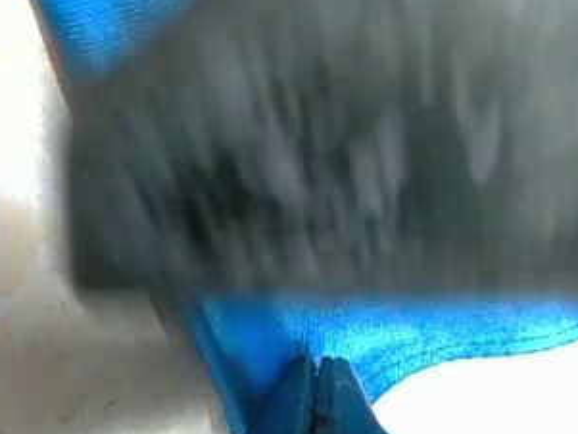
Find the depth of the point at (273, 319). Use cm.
Somewhere near 13.4 cm.

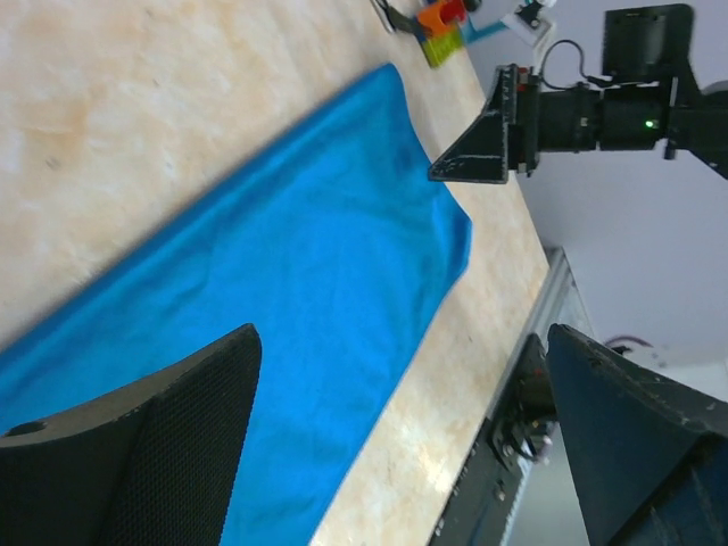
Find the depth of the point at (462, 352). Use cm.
Somewhere near 56.3 cm.

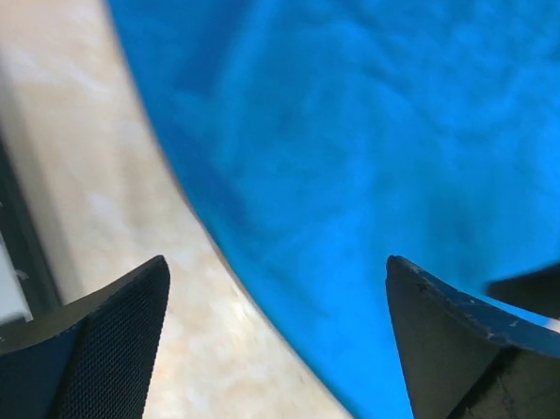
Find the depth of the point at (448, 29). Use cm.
Somewhere near 34.7 cm.

